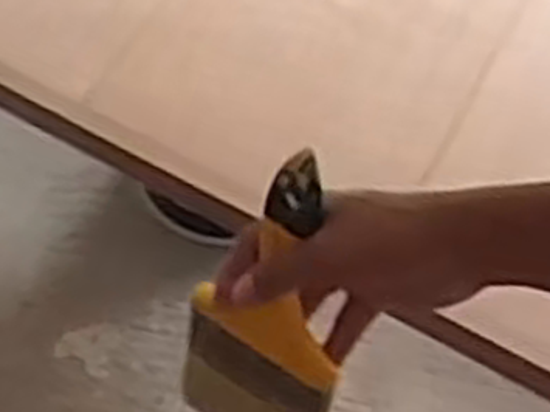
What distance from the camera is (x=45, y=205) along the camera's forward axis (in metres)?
1.781

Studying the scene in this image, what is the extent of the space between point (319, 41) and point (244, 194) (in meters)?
0.208

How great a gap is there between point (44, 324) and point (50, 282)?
0.064m

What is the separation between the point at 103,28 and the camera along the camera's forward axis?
115.7 cm

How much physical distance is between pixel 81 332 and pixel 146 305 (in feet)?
0.358

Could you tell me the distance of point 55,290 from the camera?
172.3cm

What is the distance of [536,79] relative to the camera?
1.136 meters

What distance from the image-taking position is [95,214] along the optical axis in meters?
1.787

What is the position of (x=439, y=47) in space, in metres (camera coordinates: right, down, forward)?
(0.158, -0.154, 1.201)

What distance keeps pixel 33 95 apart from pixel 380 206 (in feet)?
1.893

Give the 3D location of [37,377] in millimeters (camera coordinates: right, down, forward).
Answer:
(-321, 232, 1639)

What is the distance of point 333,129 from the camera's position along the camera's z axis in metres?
1.133

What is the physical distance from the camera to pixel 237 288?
0.662 meters

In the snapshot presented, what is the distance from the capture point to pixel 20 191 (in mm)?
1782

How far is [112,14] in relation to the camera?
1168 mm

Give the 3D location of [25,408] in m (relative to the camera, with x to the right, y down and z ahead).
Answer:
(-0.332, 0.270, 1.612)
